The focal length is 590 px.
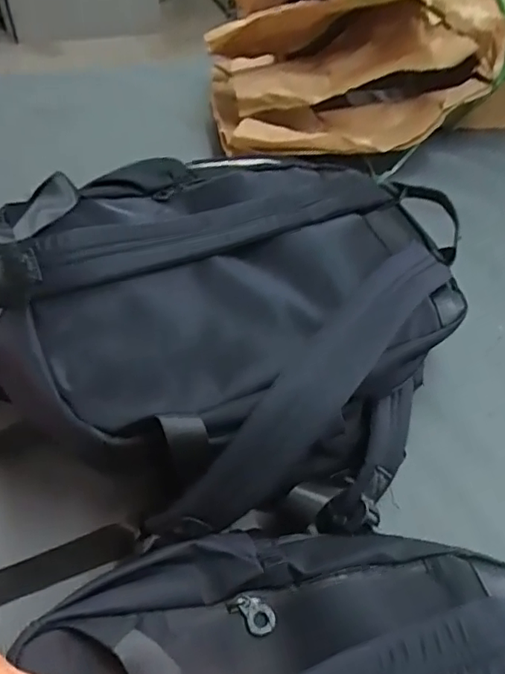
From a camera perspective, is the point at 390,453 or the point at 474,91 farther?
the point at 474,91

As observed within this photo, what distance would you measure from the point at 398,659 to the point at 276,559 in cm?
10.1

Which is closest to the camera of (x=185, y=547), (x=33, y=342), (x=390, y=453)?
(x=185, y=547)

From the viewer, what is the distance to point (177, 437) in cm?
36.5

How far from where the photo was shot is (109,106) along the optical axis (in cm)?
81.9

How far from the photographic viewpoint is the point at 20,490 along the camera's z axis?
0.460 meters

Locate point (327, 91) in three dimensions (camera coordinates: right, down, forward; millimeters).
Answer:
(94, -304, 763)

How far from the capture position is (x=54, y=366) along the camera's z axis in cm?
40.3

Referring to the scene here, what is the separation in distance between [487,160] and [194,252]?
0.513 metres

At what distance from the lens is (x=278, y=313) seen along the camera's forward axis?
441mm

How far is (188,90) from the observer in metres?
0.820

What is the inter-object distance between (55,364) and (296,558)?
20.9 cm

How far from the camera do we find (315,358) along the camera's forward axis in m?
0.404

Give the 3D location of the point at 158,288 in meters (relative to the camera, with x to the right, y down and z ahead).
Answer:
(-0.072, -0.036, 0.458)

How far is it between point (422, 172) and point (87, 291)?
489mm

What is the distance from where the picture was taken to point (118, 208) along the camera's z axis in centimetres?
54.7

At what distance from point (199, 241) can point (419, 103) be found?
44.8 cm

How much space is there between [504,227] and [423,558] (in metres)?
0.481

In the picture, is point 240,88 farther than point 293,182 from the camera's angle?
Yes

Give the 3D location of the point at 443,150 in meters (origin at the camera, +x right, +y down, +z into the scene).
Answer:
(0.255, -0.247, 0.803)

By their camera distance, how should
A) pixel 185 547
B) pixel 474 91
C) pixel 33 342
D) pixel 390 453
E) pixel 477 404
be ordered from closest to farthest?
1. pixel 185 547
2. pixel 33 342
3. pixel 390 453
4. pixel 477 404
5. pixel 474 91

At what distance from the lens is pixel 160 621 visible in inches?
13.26
